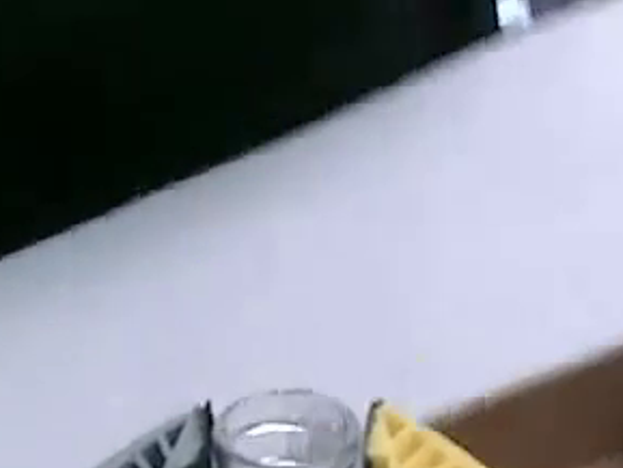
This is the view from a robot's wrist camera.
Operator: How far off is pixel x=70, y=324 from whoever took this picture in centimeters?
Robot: 47.7
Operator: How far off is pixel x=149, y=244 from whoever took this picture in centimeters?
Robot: 50.6
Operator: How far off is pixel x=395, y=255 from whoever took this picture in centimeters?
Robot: 46.1
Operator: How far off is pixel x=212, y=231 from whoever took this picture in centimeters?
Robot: 50.4
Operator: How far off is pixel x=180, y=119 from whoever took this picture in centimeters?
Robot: 68.9
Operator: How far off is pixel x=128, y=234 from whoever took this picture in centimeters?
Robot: 51.7
